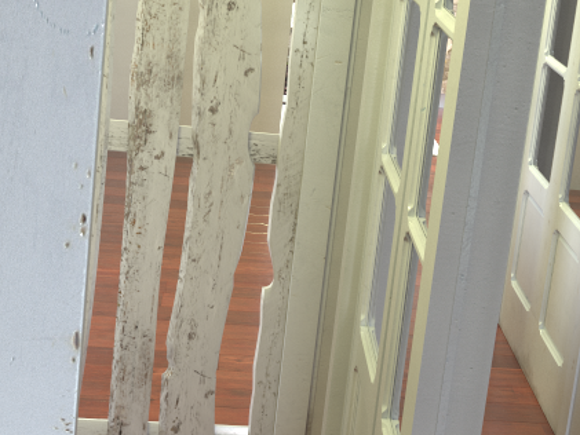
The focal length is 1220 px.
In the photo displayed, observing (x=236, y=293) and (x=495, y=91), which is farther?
(x=236, y=293)

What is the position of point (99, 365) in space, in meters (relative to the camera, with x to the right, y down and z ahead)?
(-0.67, 0.52, 4.52)

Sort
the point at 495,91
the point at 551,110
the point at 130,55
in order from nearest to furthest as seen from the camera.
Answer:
the point at 495,91
the point at 551,110
the point at 130,55

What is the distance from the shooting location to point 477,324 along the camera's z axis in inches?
79.1

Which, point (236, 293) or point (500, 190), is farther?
point (236, 293)

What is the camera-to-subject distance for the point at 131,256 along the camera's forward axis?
3.72 m

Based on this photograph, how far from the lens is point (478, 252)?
1.97 meters

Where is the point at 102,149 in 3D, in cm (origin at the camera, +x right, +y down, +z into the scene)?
(-54, -20, 361)

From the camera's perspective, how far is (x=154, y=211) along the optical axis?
368 centimetres

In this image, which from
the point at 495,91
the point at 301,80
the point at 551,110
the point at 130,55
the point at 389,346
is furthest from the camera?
the point at 130,55

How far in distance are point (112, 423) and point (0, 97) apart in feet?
10.9

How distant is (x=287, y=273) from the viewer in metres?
3.76

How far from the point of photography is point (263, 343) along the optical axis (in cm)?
382

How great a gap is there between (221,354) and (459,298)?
278 cm

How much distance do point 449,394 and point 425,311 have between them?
0.15 m

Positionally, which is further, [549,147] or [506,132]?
[549,147]

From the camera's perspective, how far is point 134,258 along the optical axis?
12.2ft

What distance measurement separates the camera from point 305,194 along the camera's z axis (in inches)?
143

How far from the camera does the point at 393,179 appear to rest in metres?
2.82

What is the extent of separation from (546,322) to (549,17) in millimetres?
1209

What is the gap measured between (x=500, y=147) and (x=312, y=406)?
2.07m

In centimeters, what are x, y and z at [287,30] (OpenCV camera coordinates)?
(-2, -108, 706)

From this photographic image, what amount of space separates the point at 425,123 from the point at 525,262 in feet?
8.32
